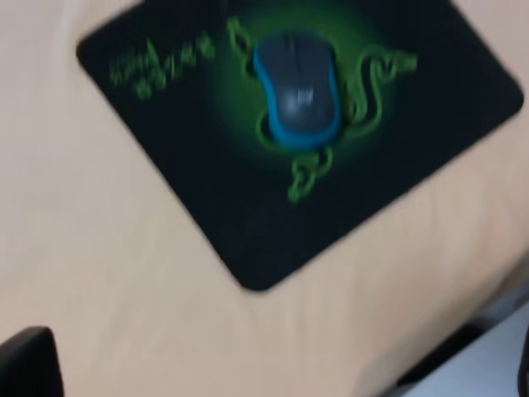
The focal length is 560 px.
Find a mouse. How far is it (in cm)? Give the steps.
Location: (293, 62)
Opposite edges: (265, 96), (336, 85)
Size in the image = √((336 − 265)² + (96 − 85)²) = 72 px
Real size ≈ 5.4 cm
Distance = focal length × real size ÷ size in the image = 560 × 5.4 ÷ 72 = 42.0 cm
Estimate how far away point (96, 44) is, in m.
0.45
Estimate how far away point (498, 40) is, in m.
0.46
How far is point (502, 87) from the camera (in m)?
0.46
